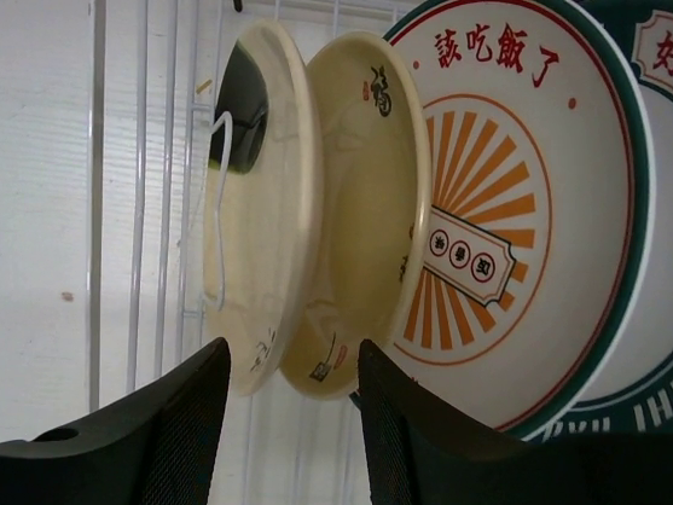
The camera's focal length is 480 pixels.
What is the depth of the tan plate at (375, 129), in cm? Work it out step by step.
Real size ≈ 13.0 cm
Edge pixels: (346, 393), (377, 36)
Size in the image = √((377 - 346)² + (393 - 36)²) = 358 px
Depth = focal length × real size / size in the image = 480 × 13.0 / 358 = 17.4 cm
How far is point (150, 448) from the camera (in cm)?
7.6
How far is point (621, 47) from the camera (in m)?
0.166
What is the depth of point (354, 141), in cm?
19.2
